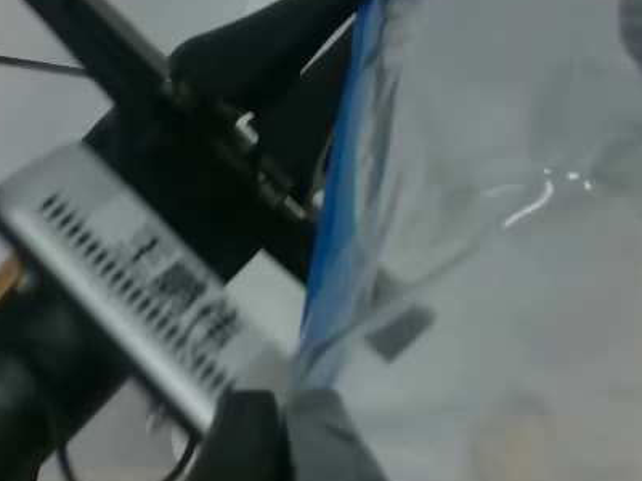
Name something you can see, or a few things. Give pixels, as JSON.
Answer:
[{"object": "strip", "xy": [349, 143]}]

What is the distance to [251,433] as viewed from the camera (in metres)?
0.103

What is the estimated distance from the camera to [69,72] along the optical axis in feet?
2.669

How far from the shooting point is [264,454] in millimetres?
100

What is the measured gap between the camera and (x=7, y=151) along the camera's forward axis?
0.818 m

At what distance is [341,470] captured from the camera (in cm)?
9.7

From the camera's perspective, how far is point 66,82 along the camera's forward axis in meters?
0.817
